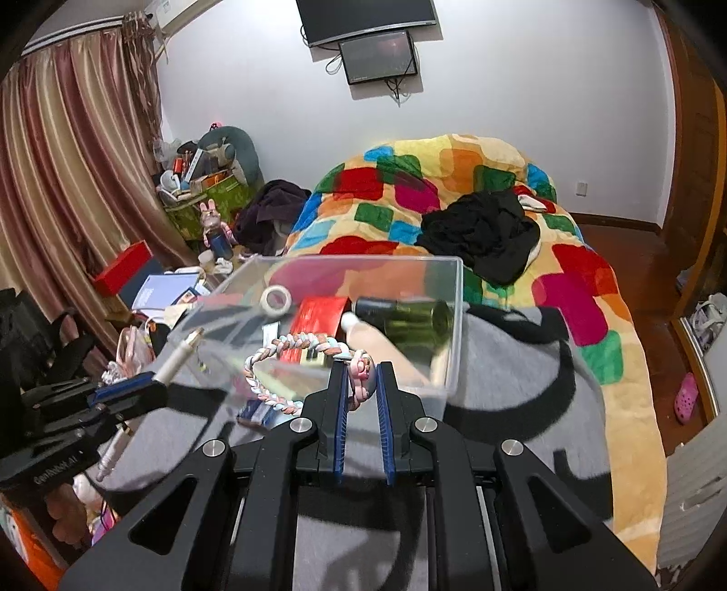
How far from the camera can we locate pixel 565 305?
0.403 metres

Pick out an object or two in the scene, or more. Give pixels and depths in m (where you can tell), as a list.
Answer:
- dark green bottle (409, 321): 0.250 m
- dark screen (380, 55)
- black garment (477, 237): 0.597 m

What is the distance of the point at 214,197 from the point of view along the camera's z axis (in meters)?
1.481

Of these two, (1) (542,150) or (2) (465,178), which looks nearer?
(2) (465,178)

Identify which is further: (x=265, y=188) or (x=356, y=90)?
(x=356, y=90)

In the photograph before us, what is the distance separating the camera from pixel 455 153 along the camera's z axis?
0.735 meters

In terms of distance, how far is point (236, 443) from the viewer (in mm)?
210

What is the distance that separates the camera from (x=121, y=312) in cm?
86.5

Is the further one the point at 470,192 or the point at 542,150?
the point at 542,150

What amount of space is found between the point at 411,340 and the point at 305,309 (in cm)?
12.8

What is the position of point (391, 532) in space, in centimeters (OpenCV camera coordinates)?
(2.2, 15.0, 13.7)

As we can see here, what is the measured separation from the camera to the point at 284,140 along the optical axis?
158.5 centimetres

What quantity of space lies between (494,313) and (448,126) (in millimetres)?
1547

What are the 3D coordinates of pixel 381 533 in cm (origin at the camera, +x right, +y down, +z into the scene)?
(1.6, 15.1, 13.7)

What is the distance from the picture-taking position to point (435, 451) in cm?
6.7

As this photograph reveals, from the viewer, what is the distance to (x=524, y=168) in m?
0.720

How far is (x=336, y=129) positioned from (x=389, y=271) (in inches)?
62.52

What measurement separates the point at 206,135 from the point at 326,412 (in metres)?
2.172
